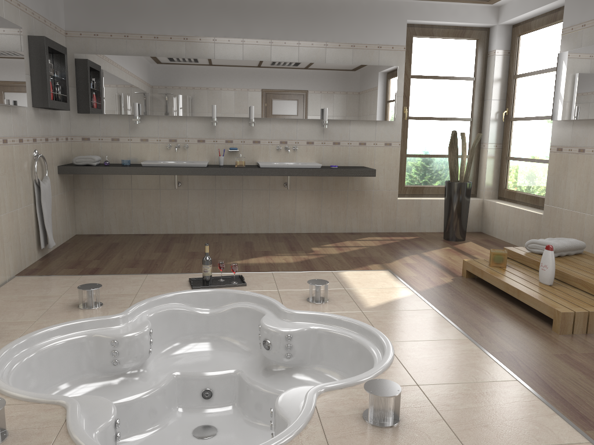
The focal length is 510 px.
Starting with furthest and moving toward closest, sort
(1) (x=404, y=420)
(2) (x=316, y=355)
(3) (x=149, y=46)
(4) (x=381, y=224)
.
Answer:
(4) (x=381, y=224) > (3) (x=149, y=46) > (2) (x=316, y=355) > (1) (x=404, y=420)

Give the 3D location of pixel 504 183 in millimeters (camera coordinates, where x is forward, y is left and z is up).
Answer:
(6061, -2443, 455)

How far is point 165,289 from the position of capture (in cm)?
373

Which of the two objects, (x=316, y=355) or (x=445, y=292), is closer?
(x=316, y=355)

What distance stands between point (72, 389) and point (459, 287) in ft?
9.04

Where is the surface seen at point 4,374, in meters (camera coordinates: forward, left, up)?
(2.50, 1.42, -0.74)

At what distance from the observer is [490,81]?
6.03 m

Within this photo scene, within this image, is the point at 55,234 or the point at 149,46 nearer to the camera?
the point at 55,234

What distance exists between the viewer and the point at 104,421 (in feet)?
6.92

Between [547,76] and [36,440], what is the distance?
5396 millimetres

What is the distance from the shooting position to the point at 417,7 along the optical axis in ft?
18.8

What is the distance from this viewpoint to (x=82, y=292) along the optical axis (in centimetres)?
330

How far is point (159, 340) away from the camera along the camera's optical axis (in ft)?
11.4

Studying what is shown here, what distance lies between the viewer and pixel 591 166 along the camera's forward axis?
14.3 ft

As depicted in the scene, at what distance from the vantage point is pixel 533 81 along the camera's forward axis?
5497 mm

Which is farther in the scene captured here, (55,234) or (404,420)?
(55,234)

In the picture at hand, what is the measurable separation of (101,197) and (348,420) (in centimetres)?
438

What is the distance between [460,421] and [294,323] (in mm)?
1362

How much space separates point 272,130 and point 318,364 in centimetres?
319

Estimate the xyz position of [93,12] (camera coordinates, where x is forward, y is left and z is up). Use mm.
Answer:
(5289, 2096, 2162)

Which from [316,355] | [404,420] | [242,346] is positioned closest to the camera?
[404,420]

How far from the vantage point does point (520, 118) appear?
5720mm

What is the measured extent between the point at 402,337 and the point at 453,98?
4068mm
